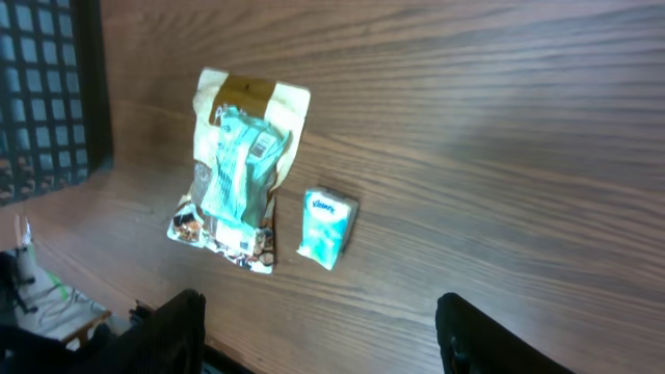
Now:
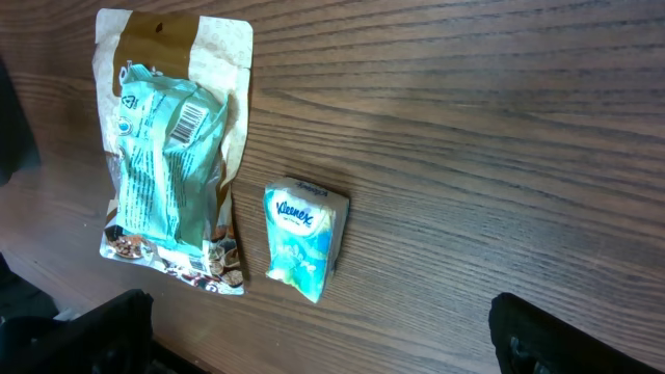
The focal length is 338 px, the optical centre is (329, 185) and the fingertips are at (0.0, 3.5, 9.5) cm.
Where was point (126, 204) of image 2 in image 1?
[212, 193]
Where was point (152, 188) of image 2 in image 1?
[230, 185]
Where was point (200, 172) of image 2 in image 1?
[261, 178]
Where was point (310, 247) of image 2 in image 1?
[333, 229]
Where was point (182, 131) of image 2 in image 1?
[257, 150]
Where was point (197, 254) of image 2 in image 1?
[252, 233]
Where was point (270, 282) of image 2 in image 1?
[292, 264]
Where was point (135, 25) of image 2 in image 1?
[231, 83]
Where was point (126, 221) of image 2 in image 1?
[209, 205]
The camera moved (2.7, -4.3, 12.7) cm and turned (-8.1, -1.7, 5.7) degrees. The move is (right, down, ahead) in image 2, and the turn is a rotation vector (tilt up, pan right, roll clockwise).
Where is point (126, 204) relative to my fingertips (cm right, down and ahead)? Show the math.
In image 1: (212, 193)
Lens distortion: small
Corrected for the turn = (212, 193) rotated by (8.1, 1.7, -5.7) degrees = (222, 156)
Disparity in x = 222 − 126 = 96 px
Pixels from centre = 222 − 329 = -107 px
Depth = (focal length × move right − pixels from centre × move ahead) ÷ disparity = (338 × 2.7 − (-107) × 12.7) ÷ 96 = (912.6 − (-1358.9)) ÷ 96 = 2271.5 ÷ 96 = 23.7 cm
Right of the camera = (x − centre x) × depth ÷ focal length = (126 − 329) × 23.7 ÷ 338 = -14.2 cm
Down from the camera = (y − centre y) × depth ÷ focal length = (204 − 185) × 23.7 ÷ 338 = 1.3 cm
Offset = (right, down, depth) − fingertips = (-14.2, 1.3, 23.7) − (0.0, 3.5, 9.5) = (-14.2, -2.2, 14.2) cm
If I closed now, would that point be between the fingertips? no
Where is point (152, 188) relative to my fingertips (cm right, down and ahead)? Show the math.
In image 1: (230, 185)
Lens distortion: small
Corrected for the turn = (230, 185) rotated by (8.1, 1.7, -5.7) degrees = (238, 147)
Disparity in x = 238 − 152 = 86 px
Pixels from centre = 238 − 329 = -91 px
Depth = (focal length × move right − pixels from centre × move ahead) ÷ disparity = (338 × 2.7 − (-91) × 12.7) ÷ 86 = (912.6 − (-1155.7)) ÷ 86 = 2068.3 ÷ 86 = 24.1 cm
Right of the camera ≈ -12.8 cm
Down from the camera ≈ 0.2 cm
Offset = (right, down, depth) − fingertips = (-12.8, 0.2, 24.1) − (0.0, 3.5, 9.5) = (-12.8, -3.3, 14.6) cm
If I closed now, would that point be between the fingertips? no
